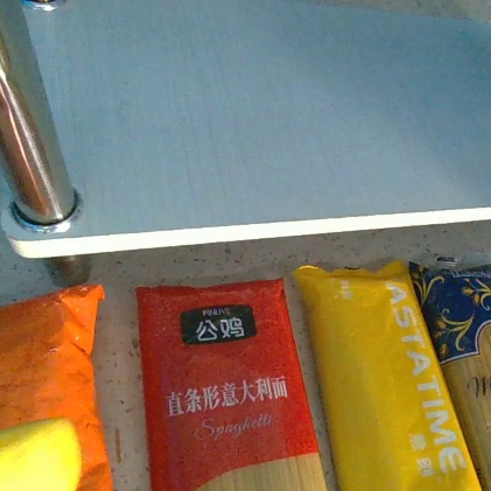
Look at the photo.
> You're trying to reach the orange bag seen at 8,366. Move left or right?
Pretty sure it's left.
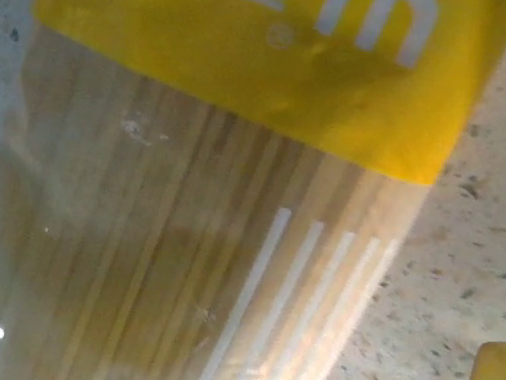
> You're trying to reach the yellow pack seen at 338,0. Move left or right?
Pretty sure it's right.
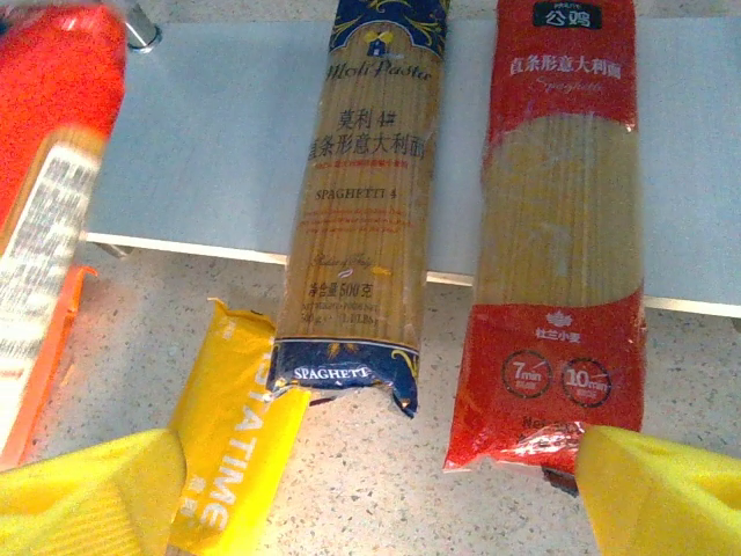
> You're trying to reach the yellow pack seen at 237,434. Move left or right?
Pretty sure it's left.
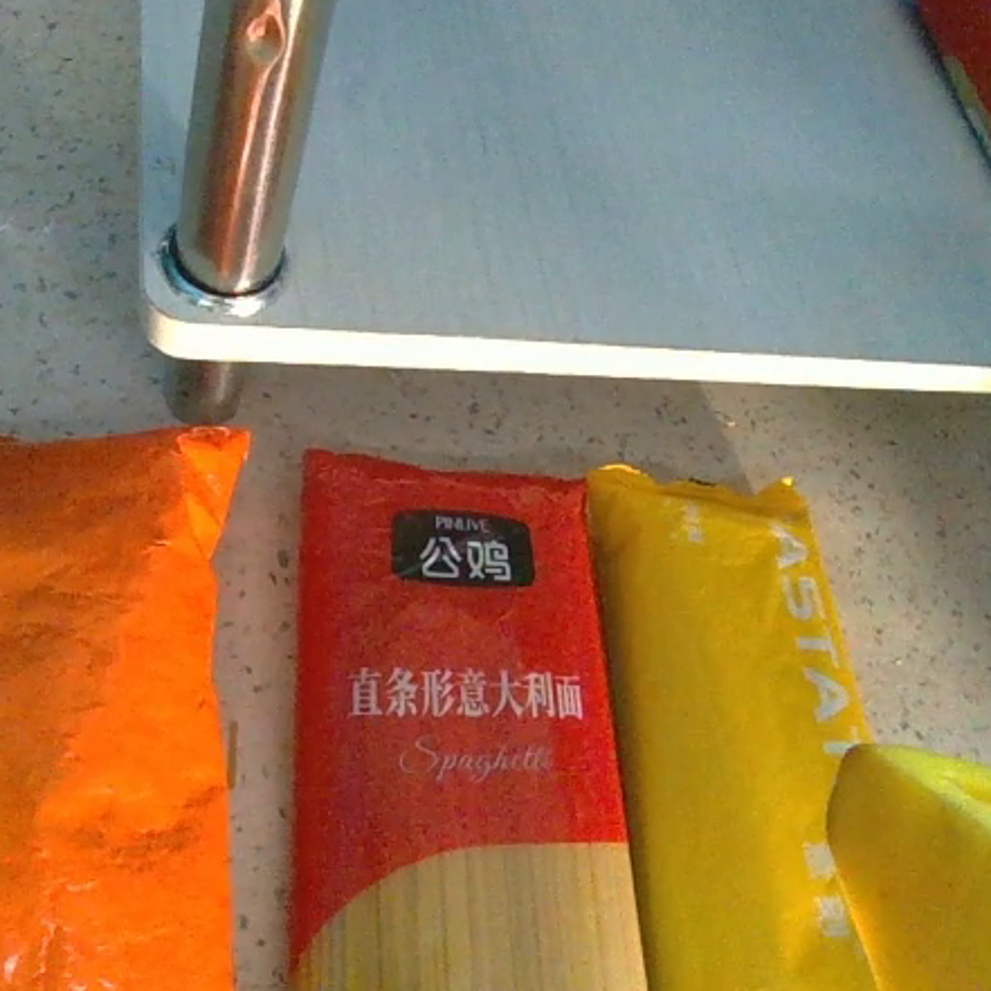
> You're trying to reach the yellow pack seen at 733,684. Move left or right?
Pretty sure it's right.
